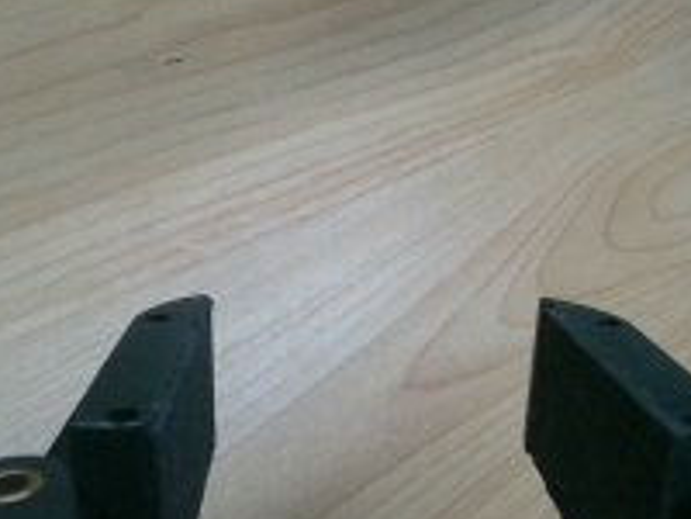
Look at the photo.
1. From the camera, how far is the spot at 250,285?
Roughly 16.1 cm
2. In this picture, how far from the camera is the spot at 568,489?
Roughly 9.0 cm
3. How much depth separates the spot at 326,406 from the spot at 506,122?
Roughly 7.3 cm
4. is the spot at 689,126 further away than 50 cm from cam
(yes/no)
No
5. Let me know the depth of the spot at 506,108.
Roughly 22.4 cm
6. What's the distance from my viewpoint to the spot at 544,5?
Roughly 26.8 cm
7. Estimate, in the real 3D scene, the distance from the spot at 250,285 to the spot at 568,489.
Roughly 8.8 cm
